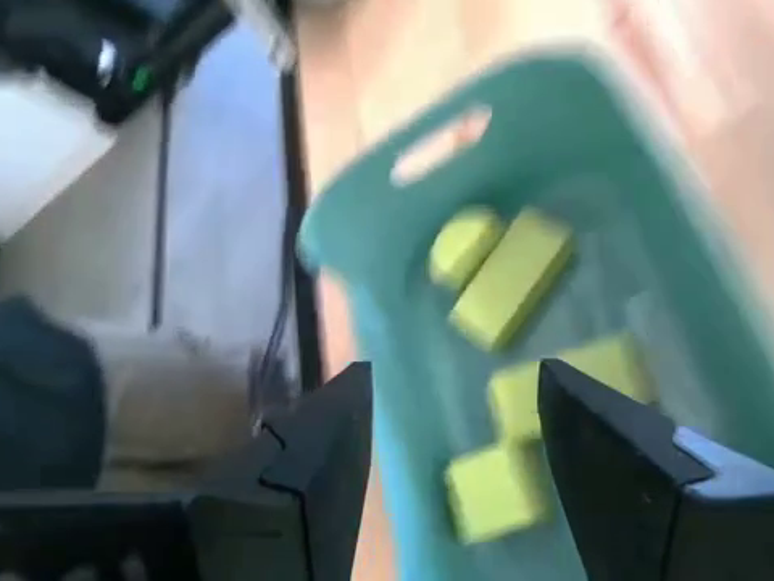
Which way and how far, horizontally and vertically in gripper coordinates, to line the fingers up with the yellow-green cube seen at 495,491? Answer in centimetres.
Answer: 2.4 cm right, then 9.3 cm down
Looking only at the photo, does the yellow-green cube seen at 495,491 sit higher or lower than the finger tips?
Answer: lower
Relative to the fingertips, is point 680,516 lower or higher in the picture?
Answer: lower
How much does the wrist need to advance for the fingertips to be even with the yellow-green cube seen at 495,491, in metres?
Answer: 0.073 m
